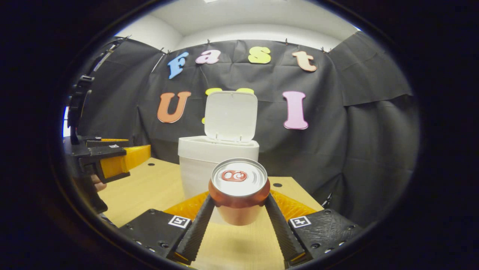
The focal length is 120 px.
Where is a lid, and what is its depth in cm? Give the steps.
Location: (232, 105)
Opposite edges: (205, 113), (256, 118)
Size in the image = √((256 − 205)² + (118 − 113)²) = 51 px
Physical size ≈ 18.8 cm
Depth = focal length × physical size ÷ size in the image = 120 × 18.8 ÷ 51 = 44.2 cm
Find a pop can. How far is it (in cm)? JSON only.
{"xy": [238, 185], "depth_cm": 10.6}
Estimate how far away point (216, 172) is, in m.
0.119
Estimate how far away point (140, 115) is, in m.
0.794
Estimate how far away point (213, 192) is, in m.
0.107
